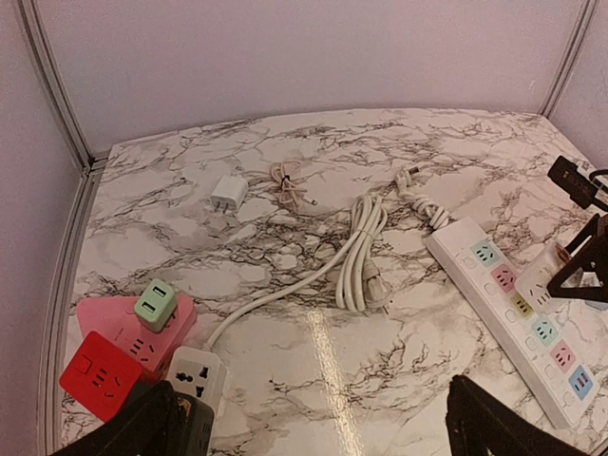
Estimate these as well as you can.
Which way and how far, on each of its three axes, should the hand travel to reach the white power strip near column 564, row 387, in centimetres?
28.6 centimetres right, 17.6 centimetres down and 9.8 centimetres forward
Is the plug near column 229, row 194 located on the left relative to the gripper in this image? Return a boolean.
true
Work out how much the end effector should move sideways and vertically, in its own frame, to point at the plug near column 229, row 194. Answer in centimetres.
11.1 centimetres left and 4.0 centimetres down
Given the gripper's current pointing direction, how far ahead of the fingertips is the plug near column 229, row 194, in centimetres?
34.4 centimetres
